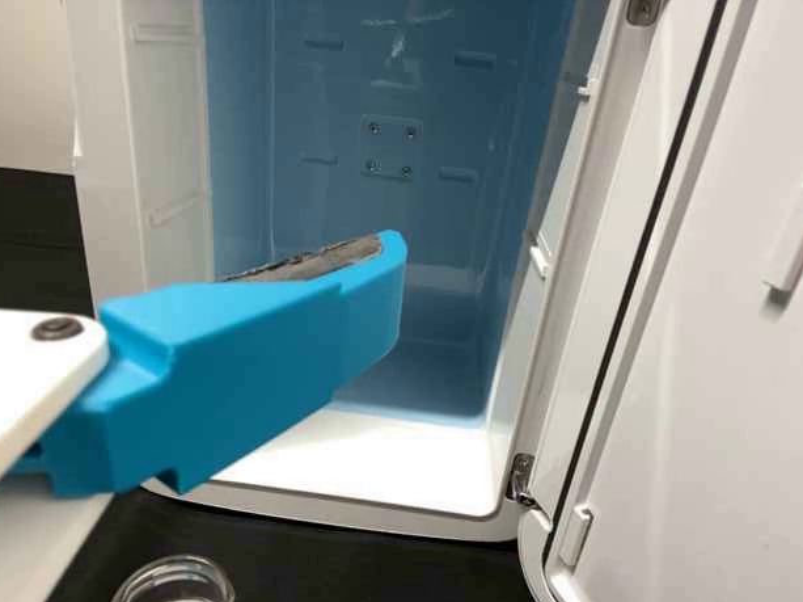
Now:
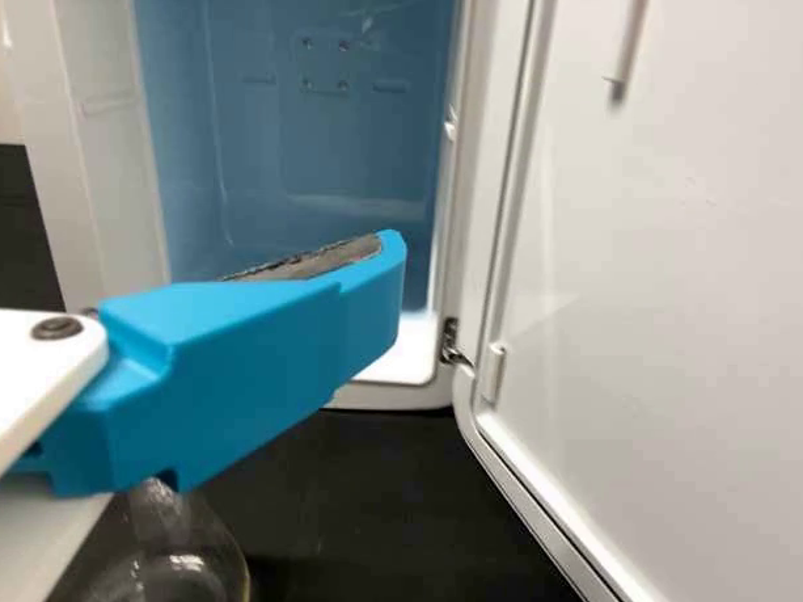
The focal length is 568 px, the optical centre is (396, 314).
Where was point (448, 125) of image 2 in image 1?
[536, 251]
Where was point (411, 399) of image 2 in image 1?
[470, 531]
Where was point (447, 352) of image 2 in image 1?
[516, 493]
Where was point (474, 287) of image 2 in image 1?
[558, 436]
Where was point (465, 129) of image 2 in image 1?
[562, 268]
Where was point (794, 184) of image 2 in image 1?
out of view
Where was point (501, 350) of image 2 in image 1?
[587, 514]
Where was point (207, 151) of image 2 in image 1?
[261, 228]
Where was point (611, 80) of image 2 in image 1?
[772, 286]
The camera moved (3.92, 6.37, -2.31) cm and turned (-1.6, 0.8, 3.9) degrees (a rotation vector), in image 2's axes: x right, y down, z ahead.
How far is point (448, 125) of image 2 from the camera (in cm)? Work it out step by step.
Match in image 1: (536, 251)
Lens distortion: small
Corrected for the turn = (536, 251) rotated by (1.6, -0.8, -3.9) degrees = (523, 226)
Shift in y = 226 − 125 = 101 px
Pixels from centre = 226 − 314 = -88 px
Depth = (focal length × move down − pixels from centre × move ahead) ÷ shift = (568 × 6.37 − (-88) × (-2.31)) ÷ 101 = (3618.16 − 203.28) ÷ 101 = 3414.88 ÷ 101 = 33.8 cm
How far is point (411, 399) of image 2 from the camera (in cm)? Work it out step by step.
Match in image 1: (470, 531)
Lens distortion: small
Corrected for the turn = (470, 531) rotated by (1.6, -0.8, -3.9) degrees = (475, 507)
Shift in y = 507 − 399 = 108 px
Pixels from centre = 507 − 314 = 193 px
Depth = (focal length × move down − pixels from centre × move ahead) ÷ shift = (568 × 6.37 − 193 × (-2.31)) ÷ 108 = (3618.16 − (-445.83)) ÷ 108 = 4063.99 ÷ 108 = 37.6 cm
